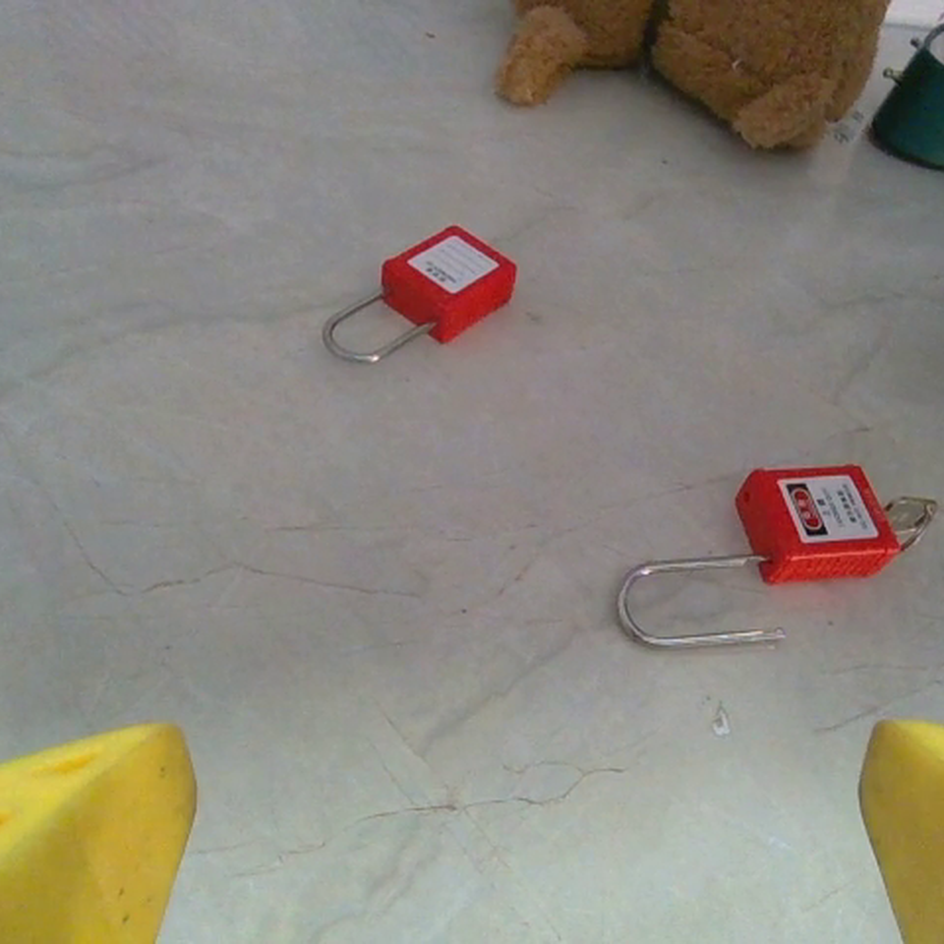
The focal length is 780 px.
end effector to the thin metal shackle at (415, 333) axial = 24.7 cm
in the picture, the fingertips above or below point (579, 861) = above
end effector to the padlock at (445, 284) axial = 25.2 cm
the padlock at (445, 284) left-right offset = 3.1 cm left
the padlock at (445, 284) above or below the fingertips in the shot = above
